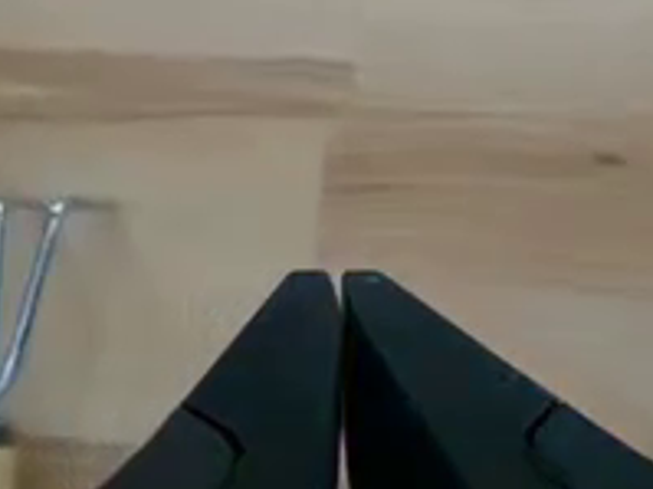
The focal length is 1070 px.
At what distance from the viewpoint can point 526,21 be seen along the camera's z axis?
267mm

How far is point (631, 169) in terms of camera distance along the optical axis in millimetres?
256

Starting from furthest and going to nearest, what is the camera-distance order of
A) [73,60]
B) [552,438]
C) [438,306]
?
[73,60], [438,306], [552,438]

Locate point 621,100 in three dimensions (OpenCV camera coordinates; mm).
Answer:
(71, -35, 260)

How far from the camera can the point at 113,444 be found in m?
0.262

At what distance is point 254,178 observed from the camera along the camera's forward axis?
27.0 centimetres

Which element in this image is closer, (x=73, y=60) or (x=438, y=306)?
(x=438, y=306)

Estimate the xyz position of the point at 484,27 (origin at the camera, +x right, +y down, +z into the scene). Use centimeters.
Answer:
(3.9, -5.5, 26.9)

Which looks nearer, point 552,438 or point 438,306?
point 552,438

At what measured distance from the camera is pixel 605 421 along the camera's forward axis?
9.70 inches

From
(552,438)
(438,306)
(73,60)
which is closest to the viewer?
(552,438)

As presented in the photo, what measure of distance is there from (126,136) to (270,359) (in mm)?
203

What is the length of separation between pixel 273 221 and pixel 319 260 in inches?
0.61

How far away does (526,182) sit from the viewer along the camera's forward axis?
10.21 inches

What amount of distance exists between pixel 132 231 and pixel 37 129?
0.040 meters

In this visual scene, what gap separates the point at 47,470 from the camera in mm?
263

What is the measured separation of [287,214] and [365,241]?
0.82 inches

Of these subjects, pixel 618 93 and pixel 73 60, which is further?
pixel 73 60

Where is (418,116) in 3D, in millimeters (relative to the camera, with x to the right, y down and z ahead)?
(22, -32, 267)

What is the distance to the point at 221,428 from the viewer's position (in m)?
0.073

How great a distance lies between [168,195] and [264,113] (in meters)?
0.032

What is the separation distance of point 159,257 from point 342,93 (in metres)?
0.062

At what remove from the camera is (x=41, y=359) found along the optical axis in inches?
10.60
